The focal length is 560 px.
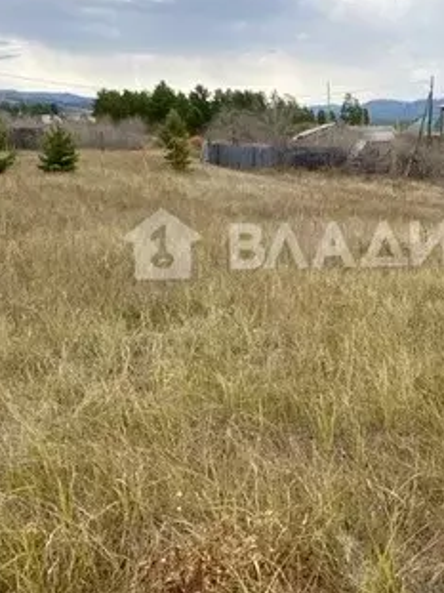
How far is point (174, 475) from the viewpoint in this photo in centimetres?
242

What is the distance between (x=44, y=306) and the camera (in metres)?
5.04

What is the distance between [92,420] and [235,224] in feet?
22.7

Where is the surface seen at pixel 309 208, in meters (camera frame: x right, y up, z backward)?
(2.13, 2.11, -12.85)

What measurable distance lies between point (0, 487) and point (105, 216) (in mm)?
8333

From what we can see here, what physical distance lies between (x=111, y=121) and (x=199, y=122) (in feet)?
25.9

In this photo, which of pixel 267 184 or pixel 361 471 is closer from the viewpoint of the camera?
pixel 361 471

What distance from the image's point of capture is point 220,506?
217 cm

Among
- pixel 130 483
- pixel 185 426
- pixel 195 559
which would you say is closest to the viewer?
pixel 195 559

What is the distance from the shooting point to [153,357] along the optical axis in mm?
3872

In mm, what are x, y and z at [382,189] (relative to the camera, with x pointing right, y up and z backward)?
(6357, 4259, -21004)

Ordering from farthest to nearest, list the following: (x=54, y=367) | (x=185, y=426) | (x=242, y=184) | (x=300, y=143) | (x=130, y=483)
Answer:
(x=300, y=143)
(x=242, y=184)
(x=54, y=367)
(x=185, y=426)
(x=130, y=483)

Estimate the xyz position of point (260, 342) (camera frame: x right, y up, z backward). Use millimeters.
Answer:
(307, -309, -4078)

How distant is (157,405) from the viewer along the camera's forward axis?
10.2 feet

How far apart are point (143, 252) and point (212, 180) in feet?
47.5

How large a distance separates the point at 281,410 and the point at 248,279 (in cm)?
288

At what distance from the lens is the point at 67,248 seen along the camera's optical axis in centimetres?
720

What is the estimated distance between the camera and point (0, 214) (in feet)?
33.3

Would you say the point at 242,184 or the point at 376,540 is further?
the point at 242,184

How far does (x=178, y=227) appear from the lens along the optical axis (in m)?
9.07

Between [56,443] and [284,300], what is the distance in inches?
105

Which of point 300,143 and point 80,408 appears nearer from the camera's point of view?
point 80,408

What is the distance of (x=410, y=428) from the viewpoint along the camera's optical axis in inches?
111
